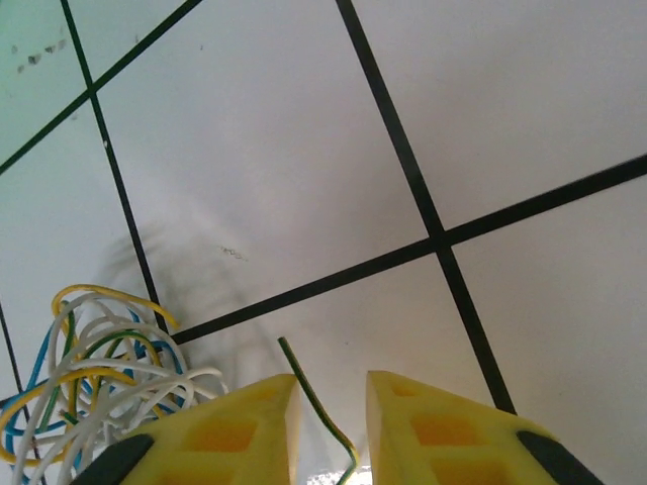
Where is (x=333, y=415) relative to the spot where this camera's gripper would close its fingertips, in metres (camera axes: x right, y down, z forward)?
(0.001, 0.014, 0.020)

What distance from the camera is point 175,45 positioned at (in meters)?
0.132

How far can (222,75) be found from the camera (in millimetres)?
124

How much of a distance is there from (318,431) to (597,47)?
0.383 ft

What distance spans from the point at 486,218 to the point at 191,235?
9.1 cm

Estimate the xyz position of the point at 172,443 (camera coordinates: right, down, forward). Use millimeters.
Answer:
(-24, 31, 63)

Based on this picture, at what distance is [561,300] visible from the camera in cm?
8.8

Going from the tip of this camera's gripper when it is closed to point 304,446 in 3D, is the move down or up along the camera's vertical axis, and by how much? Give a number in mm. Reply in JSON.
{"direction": "down", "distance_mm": 25}

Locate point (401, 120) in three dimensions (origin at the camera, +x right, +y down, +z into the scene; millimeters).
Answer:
(20, -32, 101)

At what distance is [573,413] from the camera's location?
3.46 inches

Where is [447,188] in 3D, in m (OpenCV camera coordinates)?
(0.030, -0.014, 0.097)

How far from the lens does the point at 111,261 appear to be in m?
0.151

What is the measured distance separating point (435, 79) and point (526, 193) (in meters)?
0.035

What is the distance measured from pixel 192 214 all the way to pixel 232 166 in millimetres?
22

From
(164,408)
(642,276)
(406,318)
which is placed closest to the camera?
(642,276)

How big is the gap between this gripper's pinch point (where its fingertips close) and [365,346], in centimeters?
1.9

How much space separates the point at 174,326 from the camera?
0.137 m

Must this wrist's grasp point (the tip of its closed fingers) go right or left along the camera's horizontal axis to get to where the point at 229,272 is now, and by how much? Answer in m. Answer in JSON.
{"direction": "left", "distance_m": 0.032}

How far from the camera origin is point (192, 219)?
0.133m

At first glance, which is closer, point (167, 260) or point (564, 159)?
point (564, 159)

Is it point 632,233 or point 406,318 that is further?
point 406,318

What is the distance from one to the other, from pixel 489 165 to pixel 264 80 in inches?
2.71

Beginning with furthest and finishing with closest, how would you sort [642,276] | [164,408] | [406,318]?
[164,408] → [406,318] → [642,276]

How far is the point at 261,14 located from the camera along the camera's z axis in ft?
0.385

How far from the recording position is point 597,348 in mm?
85

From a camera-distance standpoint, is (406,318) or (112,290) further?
(112,290)

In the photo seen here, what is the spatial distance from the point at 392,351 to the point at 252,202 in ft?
0.196
